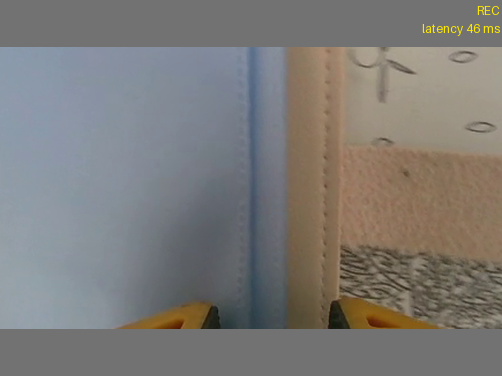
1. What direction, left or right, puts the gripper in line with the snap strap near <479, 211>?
right
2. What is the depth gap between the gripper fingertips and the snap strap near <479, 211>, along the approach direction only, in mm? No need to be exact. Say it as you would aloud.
fifteen millimetres
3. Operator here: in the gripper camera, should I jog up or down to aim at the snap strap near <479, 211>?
up
